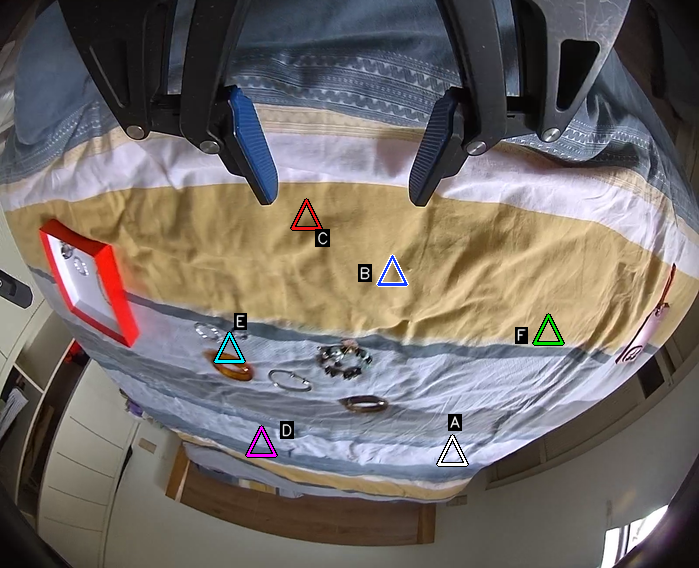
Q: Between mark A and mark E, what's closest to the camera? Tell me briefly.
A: Should be mark E.
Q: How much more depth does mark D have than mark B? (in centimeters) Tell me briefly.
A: Around 54 cm deeper.
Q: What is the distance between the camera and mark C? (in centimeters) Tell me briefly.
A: Close to 21 cm.
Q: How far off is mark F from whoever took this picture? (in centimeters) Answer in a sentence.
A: Mark F sits about 26 cm away.
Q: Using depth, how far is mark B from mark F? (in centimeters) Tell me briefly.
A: Just about 23 cm.
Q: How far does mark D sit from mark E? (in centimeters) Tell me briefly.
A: Approximately 65 cm.
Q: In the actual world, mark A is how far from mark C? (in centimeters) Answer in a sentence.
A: That's roughly 79 cm.
